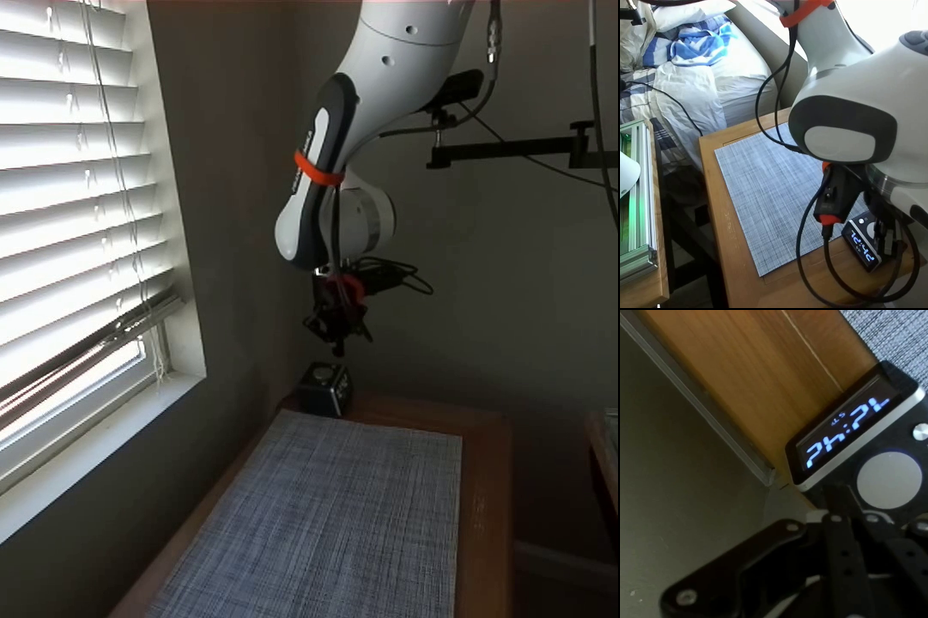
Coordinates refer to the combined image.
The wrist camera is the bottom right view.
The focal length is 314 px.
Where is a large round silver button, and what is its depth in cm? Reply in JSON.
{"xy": [889, 480], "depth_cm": 19.5}
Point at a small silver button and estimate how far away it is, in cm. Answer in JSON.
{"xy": [922, 432], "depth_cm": 18.4}
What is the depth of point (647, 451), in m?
0.534
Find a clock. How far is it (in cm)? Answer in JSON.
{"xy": [813, 439], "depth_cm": 23.5}
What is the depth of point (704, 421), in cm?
78.3
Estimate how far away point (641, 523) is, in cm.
43.9
